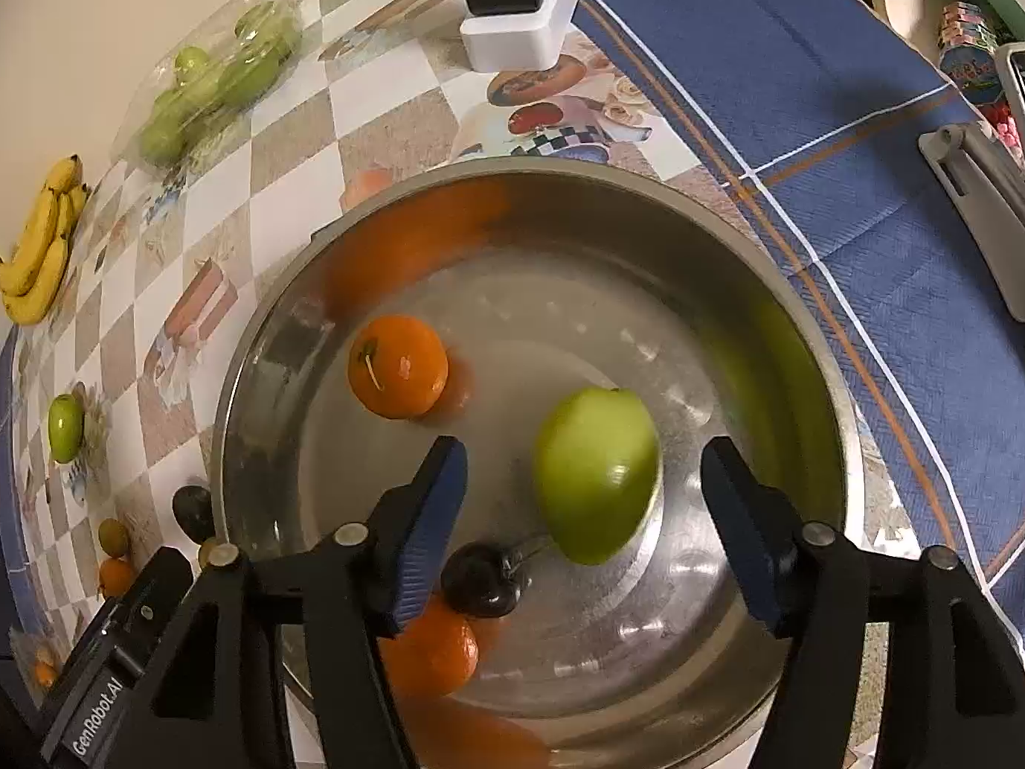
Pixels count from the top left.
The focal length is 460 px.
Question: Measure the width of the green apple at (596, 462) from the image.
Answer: 3.6 centimeters or so.

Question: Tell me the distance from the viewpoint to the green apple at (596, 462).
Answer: Estimated at 12.0 centimeters.

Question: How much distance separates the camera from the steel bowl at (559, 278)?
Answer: Roughly 17.3 centimeters.

